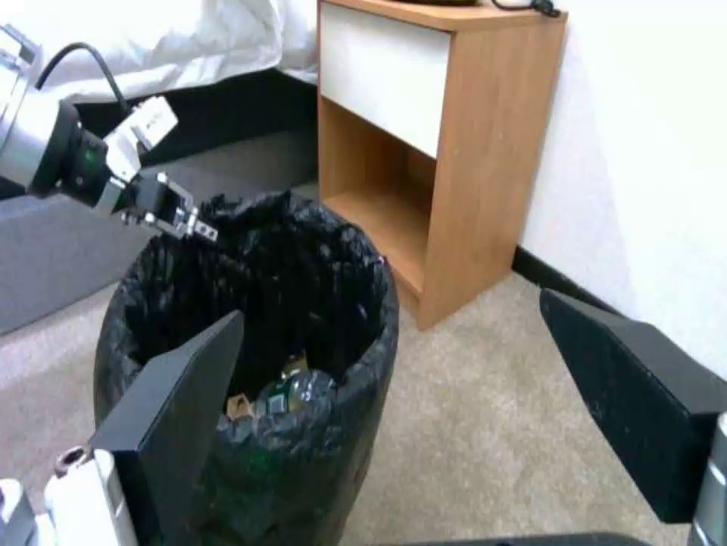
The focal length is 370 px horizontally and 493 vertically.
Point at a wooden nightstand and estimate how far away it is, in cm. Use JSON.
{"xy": [435, 95], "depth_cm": 58.5}
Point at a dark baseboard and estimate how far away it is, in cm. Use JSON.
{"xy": [528, 266], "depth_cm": 88.4}
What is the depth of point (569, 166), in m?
0.77
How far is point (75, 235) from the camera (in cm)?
72.7
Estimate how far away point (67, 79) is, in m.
0.60
